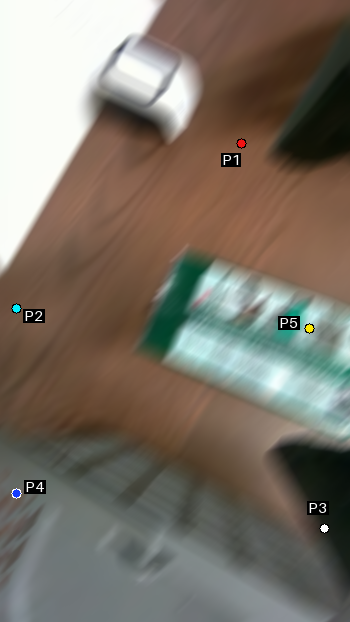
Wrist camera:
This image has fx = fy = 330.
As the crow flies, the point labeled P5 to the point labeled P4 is 0.357 metres.
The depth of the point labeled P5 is 0.398 metres.
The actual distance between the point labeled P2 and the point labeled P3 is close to 0.497 metres.
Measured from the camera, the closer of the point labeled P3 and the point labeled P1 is the point labeled P3.
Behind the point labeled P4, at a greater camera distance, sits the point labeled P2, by 0.171 metres.
